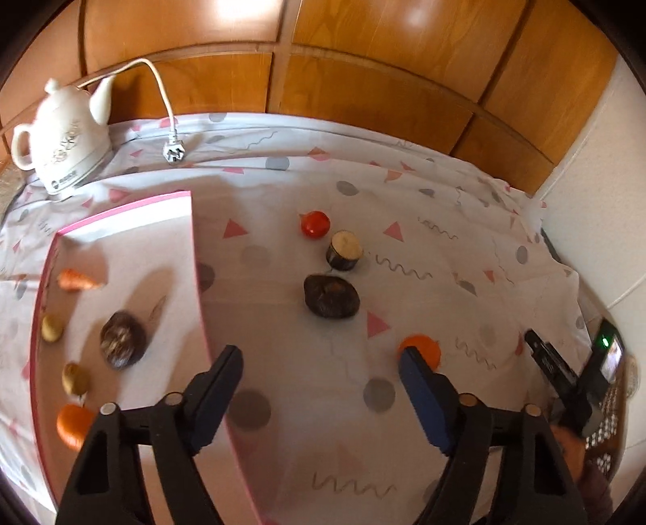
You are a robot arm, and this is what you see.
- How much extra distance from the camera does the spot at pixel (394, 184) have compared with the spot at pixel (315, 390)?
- Estimated 15.3 centimetres.
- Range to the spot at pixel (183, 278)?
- The spot at pixel (183, 278) sits about 19.3 centimetres away.
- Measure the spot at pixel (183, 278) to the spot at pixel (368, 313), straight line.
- Somewhere around 16.9 centimetres.
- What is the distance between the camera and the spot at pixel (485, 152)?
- 42.0 centimetres.
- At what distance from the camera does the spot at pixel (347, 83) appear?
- Depth: 31.1 centimetres.
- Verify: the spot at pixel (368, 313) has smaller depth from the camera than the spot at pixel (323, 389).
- No.
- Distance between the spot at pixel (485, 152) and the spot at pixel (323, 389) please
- Straight line: 58.5 centimetres.
